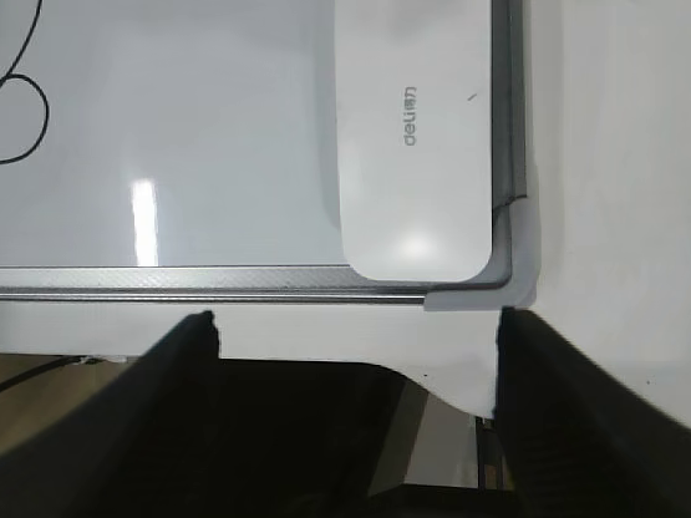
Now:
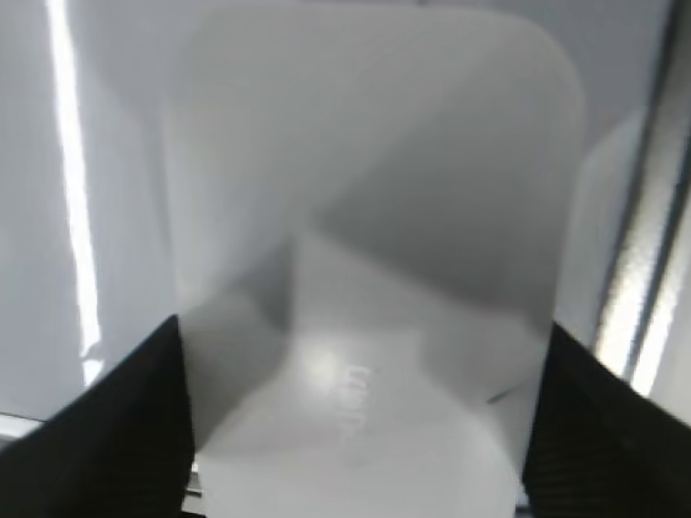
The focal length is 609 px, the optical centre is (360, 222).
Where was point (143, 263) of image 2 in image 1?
[201, 121]
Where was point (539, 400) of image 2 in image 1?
on the gripper
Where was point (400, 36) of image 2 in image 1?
out of view
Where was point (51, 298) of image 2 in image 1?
[143, 163]
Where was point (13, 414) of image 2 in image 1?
[111, 272]
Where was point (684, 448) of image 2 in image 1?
on the gripper
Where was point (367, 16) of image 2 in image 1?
out of view
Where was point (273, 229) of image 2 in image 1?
out of view
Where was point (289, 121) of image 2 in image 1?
out of view
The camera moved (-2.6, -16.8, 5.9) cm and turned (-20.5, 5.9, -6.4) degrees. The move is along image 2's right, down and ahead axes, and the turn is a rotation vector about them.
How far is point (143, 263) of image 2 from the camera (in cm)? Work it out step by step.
In image 1: (201, 121)
Lens distortion: small
With the camera's turn undone = (201, 121) rotated by (20.5, -5.9, 6.4) degrees = (131, -163)
Shift in y = -163 - 263 = -426 px
Pixels from centre = -163 - 222 = -385 px
Depth = (focal length * move down - pixels from centre * move ahead) / shift = (609 * (-16.8) - (-385) * 5.9) / (-426) = (-10231.2 - (-2271.5)) / (-426) = -7959.7 / (-426) = 18.7 cm
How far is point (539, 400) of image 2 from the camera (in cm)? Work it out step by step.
In image 1: it moves with the camera, so can't triangulate
Depth by eye: about 10.0 cm
